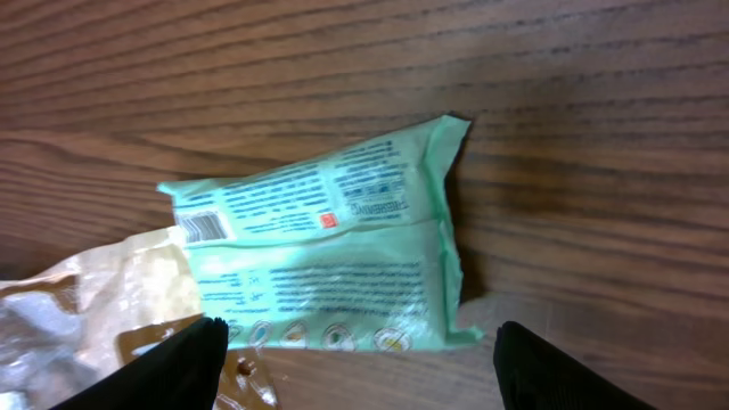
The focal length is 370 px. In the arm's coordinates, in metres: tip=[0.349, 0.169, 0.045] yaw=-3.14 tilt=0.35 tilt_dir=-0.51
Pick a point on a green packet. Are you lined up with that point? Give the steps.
Green packet: at (322, 255)
Going straight down, the gripper lands at: (388, 286)
Error right in the image ≈ -0.025 m
Error up in the image ≈ 0.006 m
Image right, in the arm's axes = (cos(yaw), sin(yaw)) = (cos(-3.14), sin(-3.14)) = (-1.000, -0.002)
Image up, in the arm's axes = (-sin(yaw), cos(yaw)) = (0.002, -1.000)
Move = error right * image right + error up * image up = -0.025 * (-1.000, -0.002) + 0.006 * (0.002, -1.000) = (0.025, -0.006) m
New position = tip + move = (0.349, 0.169) + (0.025, -0.006) = (0.374, 0.163) m
Length of the move = sqrt(0.025^2 + (-0.006)^2) = 0.026 m
Lined up (within 0.02 m)? 0.026 >= 0.02, so no
